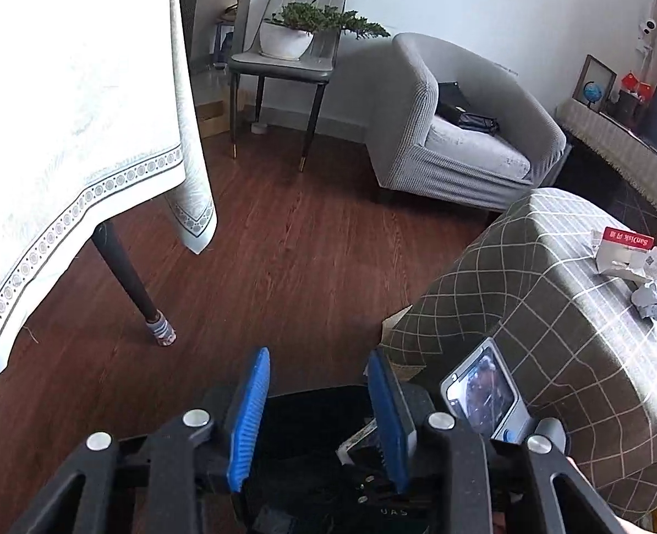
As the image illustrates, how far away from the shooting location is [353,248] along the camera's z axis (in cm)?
106.1

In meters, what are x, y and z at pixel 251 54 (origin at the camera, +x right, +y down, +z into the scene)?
(-0.306, -0.865, 1.158)

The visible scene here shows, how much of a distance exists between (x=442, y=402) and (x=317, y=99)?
1247 millimetres

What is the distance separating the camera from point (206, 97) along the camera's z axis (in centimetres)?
189.9

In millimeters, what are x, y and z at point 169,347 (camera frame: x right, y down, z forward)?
(-355, 179, 685)

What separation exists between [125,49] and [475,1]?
165.5cm

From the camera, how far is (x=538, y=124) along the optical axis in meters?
1.07

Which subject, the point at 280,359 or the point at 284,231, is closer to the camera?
the point at 280,359

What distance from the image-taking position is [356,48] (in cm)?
136.0

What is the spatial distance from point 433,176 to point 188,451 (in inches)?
47.02

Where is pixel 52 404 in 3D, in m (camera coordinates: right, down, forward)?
(-0.585, 0.293, 0.495)

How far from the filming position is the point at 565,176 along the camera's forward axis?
4.565ft

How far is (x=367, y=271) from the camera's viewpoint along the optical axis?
100.1cm

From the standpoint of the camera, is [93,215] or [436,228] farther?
[436,228]

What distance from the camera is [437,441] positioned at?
69mm

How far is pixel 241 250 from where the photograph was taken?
95.5cm

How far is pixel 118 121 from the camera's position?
0.27m

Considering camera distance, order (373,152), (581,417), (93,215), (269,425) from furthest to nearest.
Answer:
(373,152), (269,425), (93,215), (581,417)

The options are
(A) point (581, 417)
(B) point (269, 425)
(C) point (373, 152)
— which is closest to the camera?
(A) point (581, 417)

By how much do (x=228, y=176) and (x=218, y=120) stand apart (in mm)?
427

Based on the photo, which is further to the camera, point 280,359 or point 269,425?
point 280,359

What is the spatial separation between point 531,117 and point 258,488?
150.8cm

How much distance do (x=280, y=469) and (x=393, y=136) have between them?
1033 mm
